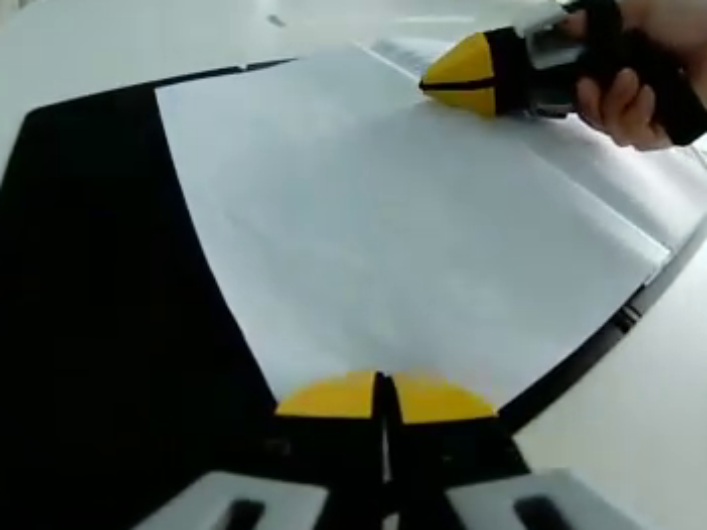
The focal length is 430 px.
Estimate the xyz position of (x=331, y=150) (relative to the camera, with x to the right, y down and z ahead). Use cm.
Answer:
(-1.2, -6.1, 22.1)

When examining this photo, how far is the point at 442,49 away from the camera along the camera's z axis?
1.113ft

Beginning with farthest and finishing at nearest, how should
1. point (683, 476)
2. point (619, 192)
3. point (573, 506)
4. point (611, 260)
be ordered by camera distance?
point (619, 192) > point (611, 260) > point (683, 476) > point (573, 506)

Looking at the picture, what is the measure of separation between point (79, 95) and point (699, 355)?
422mm

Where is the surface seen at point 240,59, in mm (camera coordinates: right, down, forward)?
(-100, -171, 324)

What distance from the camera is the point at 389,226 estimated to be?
0.590 ft

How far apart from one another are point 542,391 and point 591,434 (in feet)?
0.078

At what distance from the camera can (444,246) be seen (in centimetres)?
17.2

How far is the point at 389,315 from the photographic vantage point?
0.148m

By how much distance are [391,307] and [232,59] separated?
0.284 m

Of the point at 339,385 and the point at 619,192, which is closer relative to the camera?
the point at 339,385

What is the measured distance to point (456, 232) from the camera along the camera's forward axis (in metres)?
0.178

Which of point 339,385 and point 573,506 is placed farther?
point 339,385

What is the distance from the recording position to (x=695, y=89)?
6.14 inches

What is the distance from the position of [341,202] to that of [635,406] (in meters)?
0.150

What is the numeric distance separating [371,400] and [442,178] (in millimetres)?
134

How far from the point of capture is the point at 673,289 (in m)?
0.165

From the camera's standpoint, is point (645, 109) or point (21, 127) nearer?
point (645, 109)

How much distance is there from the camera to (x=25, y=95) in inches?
10.29

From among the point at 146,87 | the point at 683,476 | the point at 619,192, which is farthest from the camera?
the point at 146,87

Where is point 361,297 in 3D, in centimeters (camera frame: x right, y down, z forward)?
(0.3, 1.2, 15.3)

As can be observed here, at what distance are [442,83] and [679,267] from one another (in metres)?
0.176

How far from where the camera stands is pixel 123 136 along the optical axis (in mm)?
224
